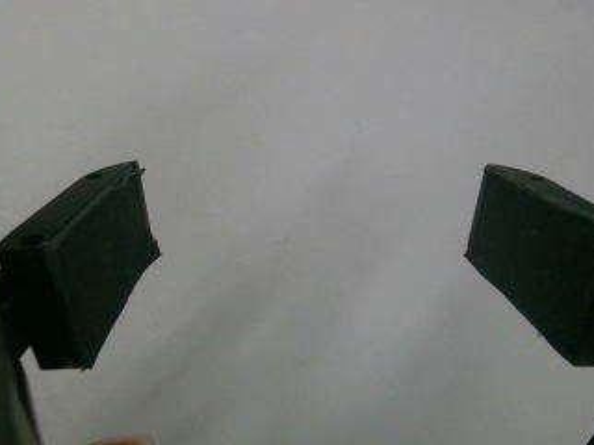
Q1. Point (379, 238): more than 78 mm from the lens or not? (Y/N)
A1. Y

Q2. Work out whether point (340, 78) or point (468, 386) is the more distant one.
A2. point (340, 78)

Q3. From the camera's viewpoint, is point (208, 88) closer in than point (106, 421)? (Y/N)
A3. N

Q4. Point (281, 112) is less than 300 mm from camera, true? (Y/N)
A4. Y

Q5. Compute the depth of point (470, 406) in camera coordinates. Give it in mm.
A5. 148 mm

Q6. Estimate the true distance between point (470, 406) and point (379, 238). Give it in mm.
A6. 71 mm

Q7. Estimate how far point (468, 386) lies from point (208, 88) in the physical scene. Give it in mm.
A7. 166 mm

